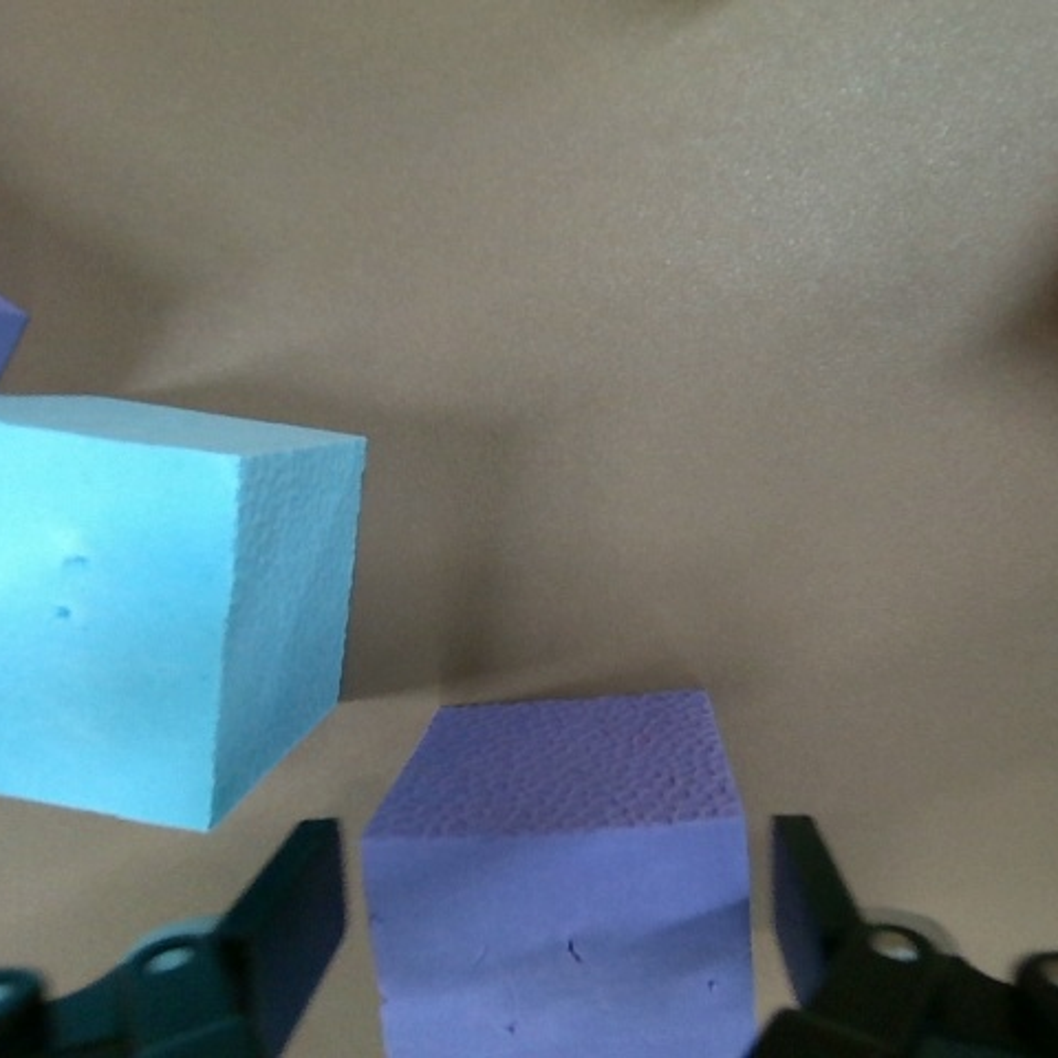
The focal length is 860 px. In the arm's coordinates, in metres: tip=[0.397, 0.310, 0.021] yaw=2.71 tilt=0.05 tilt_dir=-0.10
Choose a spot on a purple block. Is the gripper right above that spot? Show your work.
Purple block: at (558, 884)
Spot straight below the gripper: (557, 843)
Error right in the picture: about 0.004 m
Error up in the picture: about 0.013 m, after correcting for the viewing angle (in raw pixels, the point is below the landing spot)
Picture right, in the arm's axes = (cos(yaw), sin(yaw)) = (cos(2.71), sin(2.71)) = (-0.908, 0.418)
Picture up, in the arm's axes = (-sin(yaw), cos(yaw)) = (-0.418, -0.908)
Move = error right * picture right + error up * picture up = 0.004 * (-0.908, 0.418) + 0.013 * (-0.418, -0.908) = (-0.009, -0.010) m
New position = tip + move = (0.397, 0.310) + (-0.009, -0.010) = (0.388, 0.300) m
Distance to move = sqrt((-0.009)^2 + (-0.010)^2) = 0.013 m
Lined up (within 0.02 m)? 0.013 < 0.02, so yes
